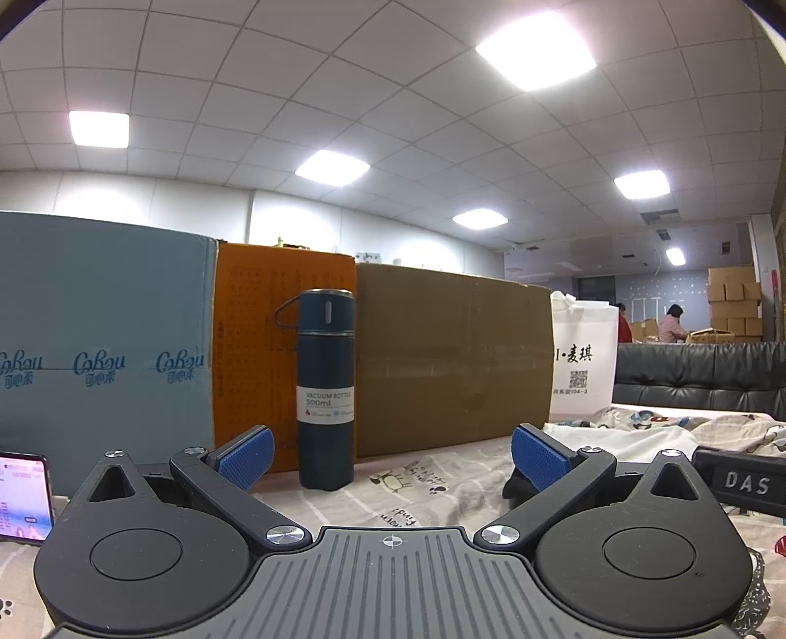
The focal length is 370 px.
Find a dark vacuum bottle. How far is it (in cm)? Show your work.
Location: (326, 388)
Edges: (296, 390), (353, 390)
Span in pixels = 353 − 296 = 57 px
Real span ≈ 6.0 cm
Depth = focal length × real span / span in pixels = 370 × 6.0 / 57 = 38.9 cm
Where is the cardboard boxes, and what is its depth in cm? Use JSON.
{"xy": [452, 354], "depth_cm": 54.2}
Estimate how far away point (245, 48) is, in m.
1.496
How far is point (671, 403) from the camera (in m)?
1.275
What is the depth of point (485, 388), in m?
0.573
